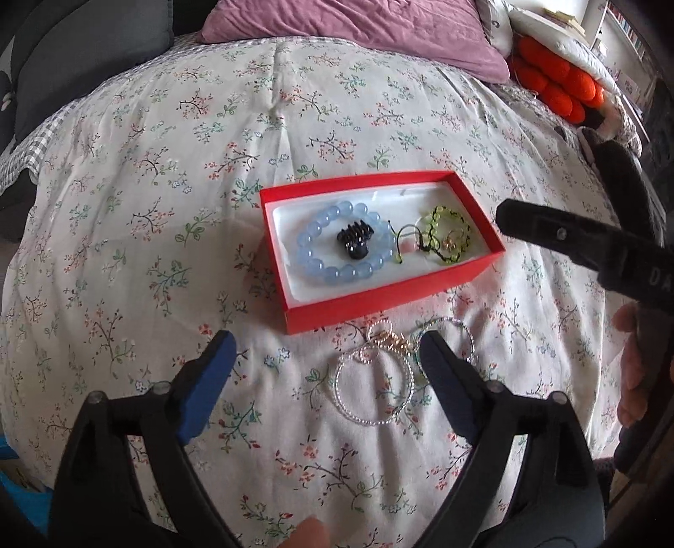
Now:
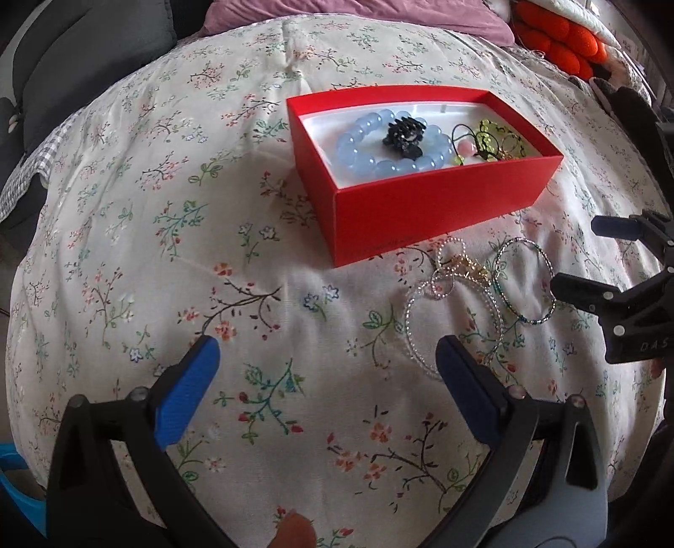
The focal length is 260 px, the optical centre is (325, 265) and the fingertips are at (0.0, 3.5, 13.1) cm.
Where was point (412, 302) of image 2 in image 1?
[343, 365]
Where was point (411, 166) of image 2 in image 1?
[352, 272]
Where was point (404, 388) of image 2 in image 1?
[329, 425]
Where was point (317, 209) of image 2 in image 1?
[277, 288]
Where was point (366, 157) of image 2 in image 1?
[318, 261]
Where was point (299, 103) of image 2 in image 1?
[270, 192]
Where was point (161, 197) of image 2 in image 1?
[151, 250]
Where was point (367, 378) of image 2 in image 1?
[304, 416]
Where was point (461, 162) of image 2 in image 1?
[401, 260]
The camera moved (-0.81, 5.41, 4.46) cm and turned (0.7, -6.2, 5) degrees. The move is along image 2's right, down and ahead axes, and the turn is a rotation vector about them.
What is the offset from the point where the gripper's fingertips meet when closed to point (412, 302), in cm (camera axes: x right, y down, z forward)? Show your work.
In image 1: (343, 365)
Lens distortion: too large to triangulate
Depth by eye ≈ 13.2 cm
Right of the camera ≈ 4.6 cm
Down from the camera ≈ 2.0 cm
Offset = (right, down, depth) − fingertips = (4.6, 2.0, 13.2) − (0.0, 3.5, 13.1) = (4.6, -1.5, 0.1) cm
Would the fingertips close on that exact spot? maybe
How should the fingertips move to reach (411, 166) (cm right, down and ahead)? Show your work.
In image 1: (352, 272)
Lens distortion: too large to triangulate
Depth by eye ≈ 11.9 cm
Right of the camera ≈ 4.3 cm
Down from the camera ≈ -5.0 cm
Offset = (right, down, depth) − fingertips = (4.3, -5.0, 11.9) − (0.0, 3.5, 13.1) = (4.3, -8.5, -1.2) cm
Would the fingertips close on that exact spot? no
